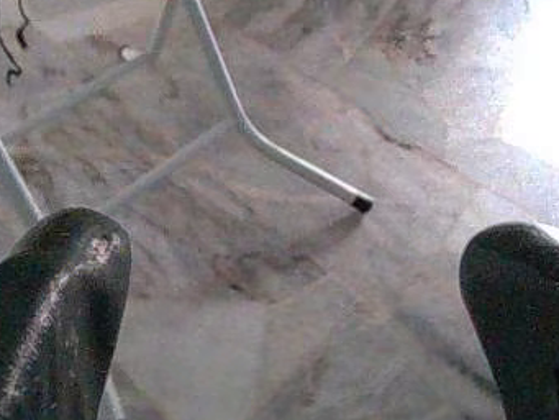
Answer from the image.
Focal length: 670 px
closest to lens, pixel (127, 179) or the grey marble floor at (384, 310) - The grey marble floor at (384, 310).
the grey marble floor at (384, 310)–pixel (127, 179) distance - 0.456 m.
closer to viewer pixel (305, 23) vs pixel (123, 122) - Pixel (123, 122).
